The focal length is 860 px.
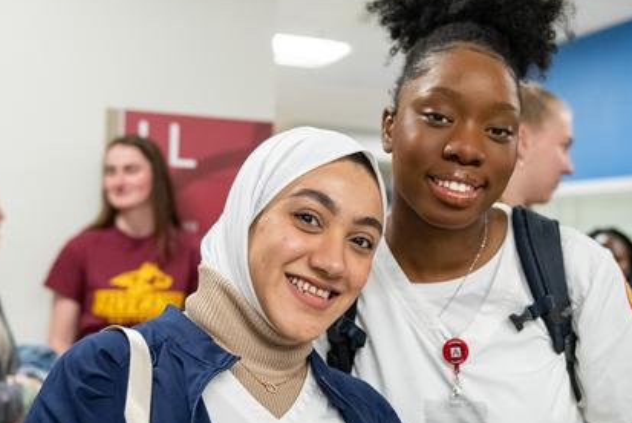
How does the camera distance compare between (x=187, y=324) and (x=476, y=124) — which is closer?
(x=187, y=324)

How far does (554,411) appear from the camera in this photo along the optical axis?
1.38m

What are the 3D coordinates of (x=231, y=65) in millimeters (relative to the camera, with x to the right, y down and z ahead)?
(-373, -648, 3866)

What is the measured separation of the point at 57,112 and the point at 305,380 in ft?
8.76

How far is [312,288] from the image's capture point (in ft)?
3.77

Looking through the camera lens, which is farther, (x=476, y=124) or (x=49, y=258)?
(x=49, y=258)

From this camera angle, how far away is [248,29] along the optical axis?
3.90m

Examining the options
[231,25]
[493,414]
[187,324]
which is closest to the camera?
[187,324]

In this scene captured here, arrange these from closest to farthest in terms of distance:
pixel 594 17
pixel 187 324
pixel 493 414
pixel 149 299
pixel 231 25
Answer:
1. pixel 187 324
2. pixel 493 414
3. pixel 149 299
4. pixel 231 25
5. pixel 594 17

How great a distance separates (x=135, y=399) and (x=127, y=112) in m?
2.78

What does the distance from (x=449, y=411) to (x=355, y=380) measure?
0.65ft

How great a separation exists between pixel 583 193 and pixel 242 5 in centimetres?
369

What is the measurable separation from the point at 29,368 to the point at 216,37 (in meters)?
1.67

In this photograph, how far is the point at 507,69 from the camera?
147cm

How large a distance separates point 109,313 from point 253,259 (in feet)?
7.34

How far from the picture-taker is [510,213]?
62.0 inches

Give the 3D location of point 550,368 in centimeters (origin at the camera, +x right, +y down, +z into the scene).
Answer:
(39, 26, 140)

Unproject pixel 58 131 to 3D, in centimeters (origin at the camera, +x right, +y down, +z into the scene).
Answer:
(-105, -33, 357)

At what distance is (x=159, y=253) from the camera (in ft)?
10.9

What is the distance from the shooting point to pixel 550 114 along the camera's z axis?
2.51 m

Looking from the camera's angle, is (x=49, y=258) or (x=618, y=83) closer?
(x=49, y=258)

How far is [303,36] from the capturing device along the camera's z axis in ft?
23.6

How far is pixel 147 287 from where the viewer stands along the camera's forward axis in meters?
3.27
